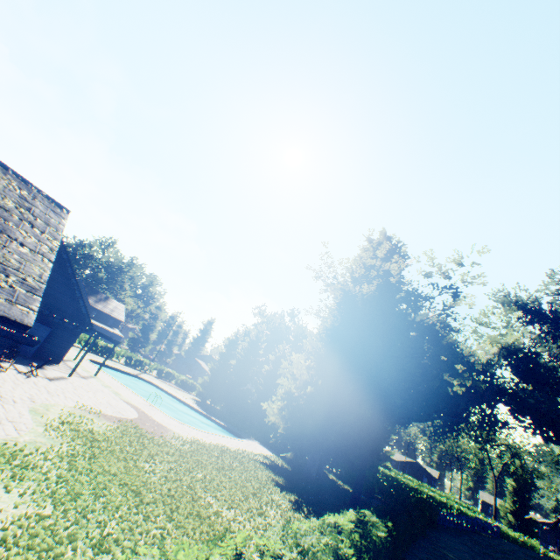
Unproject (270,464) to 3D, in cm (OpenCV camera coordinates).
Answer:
(-68, 1361, 2069)

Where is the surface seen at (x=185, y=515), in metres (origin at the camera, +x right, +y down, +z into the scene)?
(-2.86, 7.10, 8.43)

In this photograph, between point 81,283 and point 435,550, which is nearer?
point 435,550

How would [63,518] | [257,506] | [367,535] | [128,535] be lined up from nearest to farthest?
[63,518], [128,535], [367,535], [257,506]

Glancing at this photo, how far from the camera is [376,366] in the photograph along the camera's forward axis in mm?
25000

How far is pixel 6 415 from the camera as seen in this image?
9.58 meters

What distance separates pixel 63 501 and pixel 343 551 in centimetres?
662

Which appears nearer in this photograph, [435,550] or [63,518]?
[63,518]

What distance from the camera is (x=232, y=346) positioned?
150 feet

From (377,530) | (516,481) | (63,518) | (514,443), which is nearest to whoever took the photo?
(63,518)

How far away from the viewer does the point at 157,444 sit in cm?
1354

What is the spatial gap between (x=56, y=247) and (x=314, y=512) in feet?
54.9

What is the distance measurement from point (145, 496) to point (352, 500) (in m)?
17.4

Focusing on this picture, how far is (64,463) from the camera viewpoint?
8164mm

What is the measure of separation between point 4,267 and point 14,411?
9500 mm

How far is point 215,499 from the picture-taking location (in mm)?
10586

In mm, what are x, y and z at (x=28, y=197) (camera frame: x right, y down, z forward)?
(-5012, -1647, 5578)

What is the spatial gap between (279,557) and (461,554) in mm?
25355

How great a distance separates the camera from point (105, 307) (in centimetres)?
7544

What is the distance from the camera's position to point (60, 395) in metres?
14.4

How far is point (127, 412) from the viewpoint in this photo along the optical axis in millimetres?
16969

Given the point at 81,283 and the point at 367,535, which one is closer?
the point at 367,535

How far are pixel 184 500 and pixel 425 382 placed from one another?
47856 millimetres
